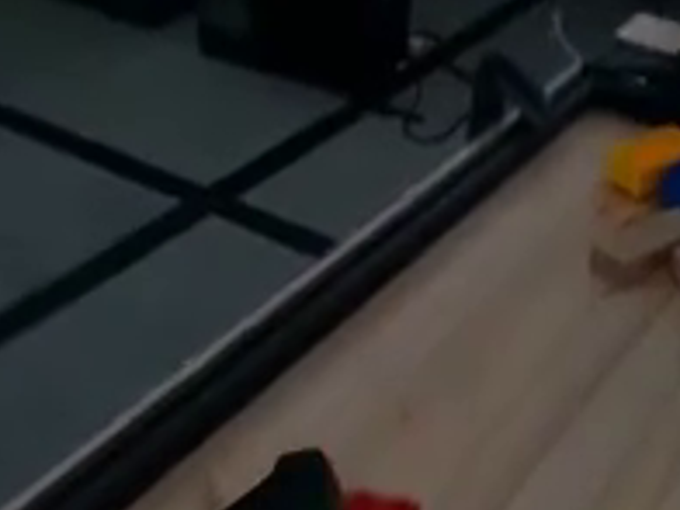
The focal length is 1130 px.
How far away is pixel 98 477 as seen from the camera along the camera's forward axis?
0.470 metres

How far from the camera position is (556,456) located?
19.55 inches

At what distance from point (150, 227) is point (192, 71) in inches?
26.58

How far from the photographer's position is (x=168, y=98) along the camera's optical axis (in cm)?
263.5

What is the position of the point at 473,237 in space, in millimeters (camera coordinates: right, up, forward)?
(78, 10, 645)

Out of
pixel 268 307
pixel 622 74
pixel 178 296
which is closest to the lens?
pixel 268 307

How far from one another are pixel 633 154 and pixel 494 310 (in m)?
0.171

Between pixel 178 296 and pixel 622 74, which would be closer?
pixel 622 74

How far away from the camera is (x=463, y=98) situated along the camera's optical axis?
8.699ft

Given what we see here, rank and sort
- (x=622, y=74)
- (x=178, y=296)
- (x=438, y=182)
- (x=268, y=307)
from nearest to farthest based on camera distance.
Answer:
1. (x=268, y=307)
2. (x=438, y=182)
3. (x=622, y=74)
4. (x=178, y=296)

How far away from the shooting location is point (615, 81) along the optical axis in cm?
77.9

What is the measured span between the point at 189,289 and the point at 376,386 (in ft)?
4.990

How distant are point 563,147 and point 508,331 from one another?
20.9cm

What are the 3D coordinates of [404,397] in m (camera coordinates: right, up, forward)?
(0.031, -0.068, 0.531)

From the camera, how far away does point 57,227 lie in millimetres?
2197

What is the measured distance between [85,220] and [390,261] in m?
1.686

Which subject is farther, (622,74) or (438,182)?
(622,74)

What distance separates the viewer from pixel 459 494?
47.8cm

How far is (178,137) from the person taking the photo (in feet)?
8.194

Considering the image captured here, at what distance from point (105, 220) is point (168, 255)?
7.03 inches

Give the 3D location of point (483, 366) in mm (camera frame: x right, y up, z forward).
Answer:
(72, -55, 551)

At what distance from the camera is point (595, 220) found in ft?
2.183

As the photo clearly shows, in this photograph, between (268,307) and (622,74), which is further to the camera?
(622,74)
